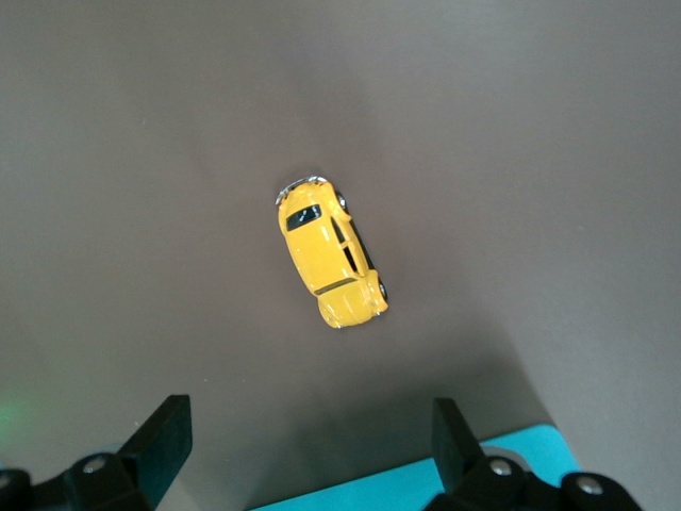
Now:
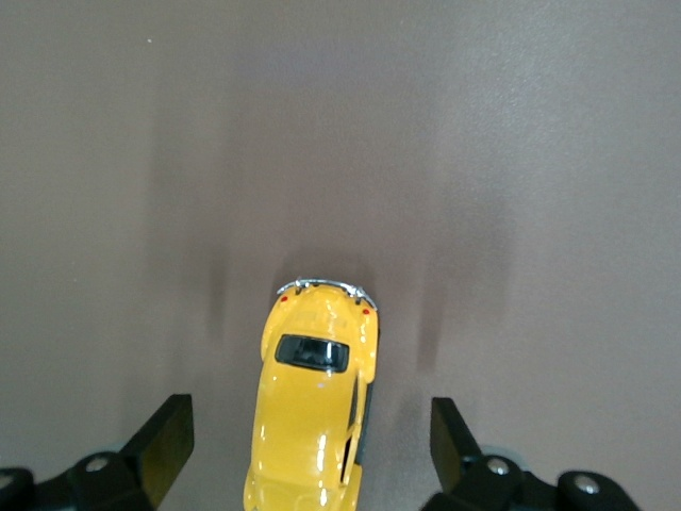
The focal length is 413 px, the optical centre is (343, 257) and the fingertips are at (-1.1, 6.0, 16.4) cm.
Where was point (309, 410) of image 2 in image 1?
[315, 241]
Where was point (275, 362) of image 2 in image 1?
[288, 232]
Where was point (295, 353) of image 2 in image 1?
[295, 222]
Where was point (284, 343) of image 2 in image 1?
[288, 221]
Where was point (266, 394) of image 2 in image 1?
[293, 249]
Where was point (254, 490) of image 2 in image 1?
[321, 302]
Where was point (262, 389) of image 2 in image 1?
[290, 248]
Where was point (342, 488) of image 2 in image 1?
[361, 277]
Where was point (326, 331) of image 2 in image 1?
[304, 204]
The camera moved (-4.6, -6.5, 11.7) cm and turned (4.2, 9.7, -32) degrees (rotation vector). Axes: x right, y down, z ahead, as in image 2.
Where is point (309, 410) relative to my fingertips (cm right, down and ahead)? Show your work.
Match in image 1: (315, 241)
Lens distortion: small
With the camera's turn undone = (315, 241) rotated by (-4.2, -9.7, 32) degrees = (252, 238)
Shift in y = 238 - 410 = -172 px
Pixels from centre = 238 - 257 = -19 px
Depth = (focal length * move down - pixels from centre * move ahead) / shift = (413 * (-6.5) - (-19) * 11.7) / (-172) = (-2684.5 - (-222.3)) / (-172) = -2462.2 / (-172) = 14.3 cm
Right of the camera = (x - centre x) * depth / focal length = (309 - 343) * 14.3 / 413 = -1.2 cm
Down from the camera = (y - centre y) * depth / focal length = (410 - 257) * 14.3 / 413 = 5.3 cm
Offset = (right, down, depth) - fingertips = (-1.2, 5.3, 14.3) - (-1.1, 6.0, 16.4) = (-0.1, -0.7, -2.1) cm
Would closing now pinch that exact spot? yes
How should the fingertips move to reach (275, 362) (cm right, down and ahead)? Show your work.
Match in image 1: (288, 232)
Lens distortion: small
With the camera's turn undone = (288, 232) rotated by (-4.2, -9.7, 32) degrees = (233, 215)
Shift in y = 215 - 362 = -147 px
Pixels from centre = 215 - 257 = -42 px
Depth = (focal length * move down - pixels from centre * move ahead) / shift = (413 * (-6.5) - (-42) * 11.7) / (-147) = (-2684.5 - (-491.4)) / (-147) = -2193.1 / (-147) = 14.9 cm
Right of the camera = (x - centre x) * depth / focal length = (275 - 343) * 14.9 / 413 = -2.5 cm
Down from the camera = (y - centre y) * depth / focal length = (362 - 257) * 14.9 / 413 = 3.8 cm
Offset = (right, down, depth) - fingertips = (-2.5, 3.8, 14.9) - (-1.1, 6.0, 16.4) = (-1.4, -2.2, -1.5) cm
Would closing now pinch that exact spot? no
